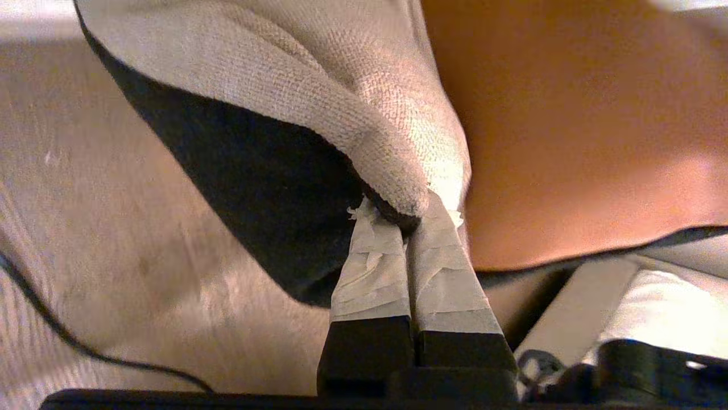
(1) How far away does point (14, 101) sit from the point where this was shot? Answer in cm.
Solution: 35.6 cm
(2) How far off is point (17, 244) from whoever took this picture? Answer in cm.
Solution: 37.5 cm
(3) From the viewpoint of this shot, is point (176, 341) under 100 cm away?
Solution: yes
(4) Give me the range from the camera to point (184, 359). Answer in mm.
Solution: 533 mm
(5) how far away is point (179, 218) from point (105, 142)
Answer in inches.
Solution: 5.0 in
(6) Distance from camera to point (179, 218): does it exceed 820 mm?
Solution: no
